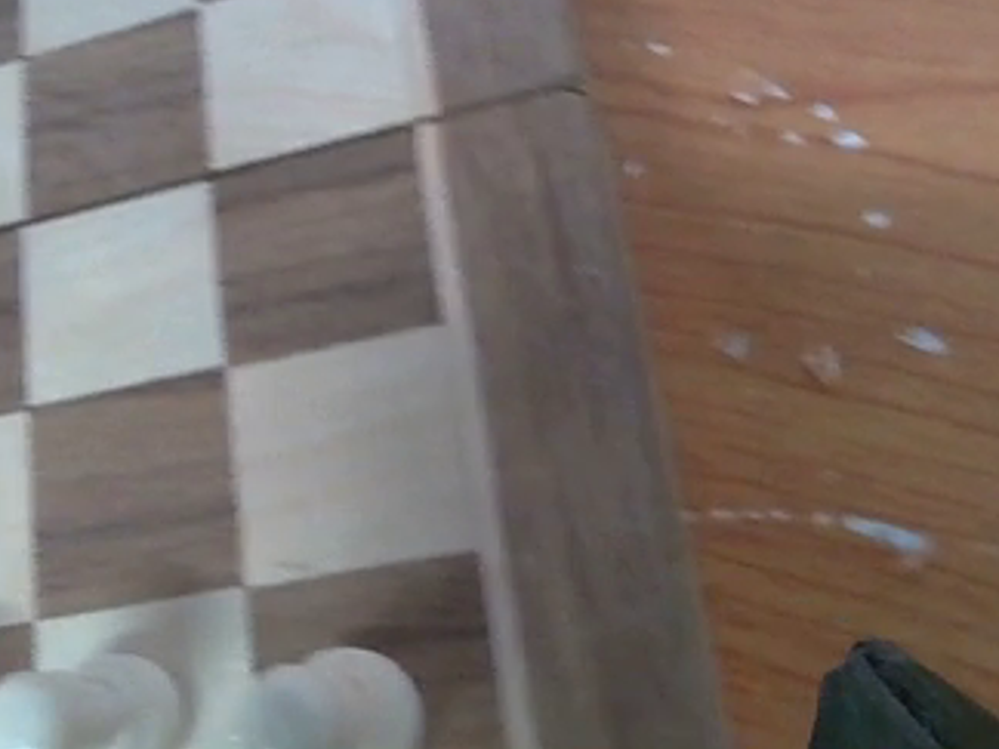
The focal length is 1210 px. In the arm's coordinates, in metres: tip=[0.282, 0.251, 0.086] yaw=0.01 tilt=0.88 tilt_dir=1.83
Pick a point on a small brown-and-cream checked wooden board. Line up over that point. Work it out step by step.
Small brown-and-cream checked wooden board: pixel (180, 177)
Where the gripper would land: (522, 697)
Gap right in the picture: about -0.046 m
Gap up in the picture: about 0.071 m
Picture right, in the arm's axes = (cos(yaw), sin(yaw)) = (cos(0.01), sin(0.01)) = (1.000, 0.010)
Picture up, in the arm's axes = (-sin(yaw), cos(yaw)) = (-0.010, 1.000)
Move = gap right * picture right + gap up * picture up = -0.046 * (1.000, 0.010) + 0.071 * (-0.010, 1.000) = (-0.047, 0.071) m
Goal = tip + move = (0.282, 0.251) + (-0.047, 0.071) = (0.235, 0.322) m
Length of the move = sqrt((-0.047)^2 + 0.071^2) = 0.085 m
Lined up to begin with (within 0.02 m)? 0.085 >= 0.02, so no
